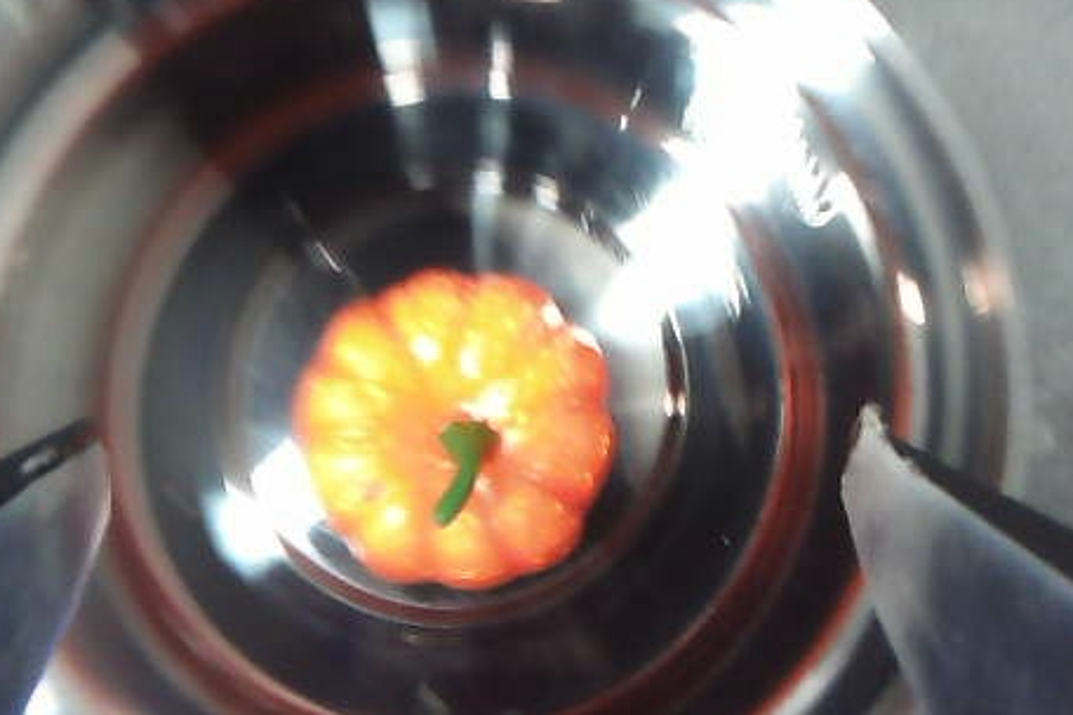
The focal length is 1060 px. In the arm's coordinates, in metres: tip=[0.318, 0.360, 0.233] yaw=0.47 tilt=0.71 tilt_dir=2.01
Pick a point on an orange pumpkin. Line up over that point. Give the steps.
Orange pumpkin: pixel (455, 426)
Spot straight below the gripper: (461, 520)
Error right in the picture ≈ -0.001 m
Error up in the picture ≈ 0.020 m
Picture right, in the arm's axes = (cos(yaw), sin(yaw)) = (cos(0.47), sin(0.47)) = (0.892, 0.453)
Picture up, in the arm's axes = (-sin(yaw), cos(yaw)) = (-0.453, 0.892)
Move = error right × picture right + error up × picture up = -0.001 × (0.892, 0.453) + 0.020 × (-0.453, 0.892) = (-0.010, 0.017) m
Target = tip + move = (0.318, 0.360) + (-0.010, 0.017) = (0.308, 0.377) m
Length of the move = √((-0.010)² + 0.017²) = 0.01972 m
Lined up before moving (within 0.02 m)? 0.01972 < 0.02, so yes
